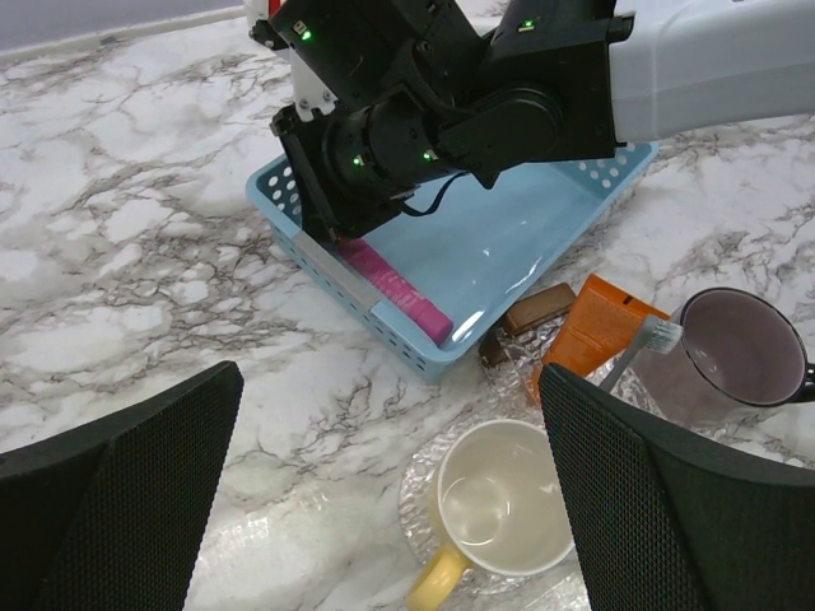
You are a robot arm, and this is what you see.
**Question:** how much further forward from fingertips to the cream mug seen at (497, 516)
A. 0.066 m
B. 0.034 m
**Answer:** B.

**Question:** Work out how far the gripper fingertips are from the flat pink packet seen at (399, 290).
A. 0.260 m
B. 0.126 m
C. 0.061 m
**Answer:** A.

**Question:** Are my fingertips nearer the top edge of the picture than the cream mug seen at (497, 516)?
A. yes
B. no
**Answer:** A.

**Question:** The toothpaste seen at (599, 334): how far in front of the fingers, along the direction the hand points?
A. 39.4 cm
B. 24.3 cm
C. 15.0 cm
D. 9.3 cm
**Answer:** D.

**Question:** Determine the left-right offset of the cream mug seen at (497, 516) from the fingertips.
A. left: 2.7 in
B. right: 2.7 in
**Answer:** B.

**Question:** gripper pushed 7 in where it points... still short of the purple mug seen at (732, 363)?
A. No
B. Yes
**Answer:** A.

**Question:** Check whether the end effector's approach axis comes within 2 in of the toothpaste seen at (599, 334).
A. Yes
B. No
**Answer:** B.

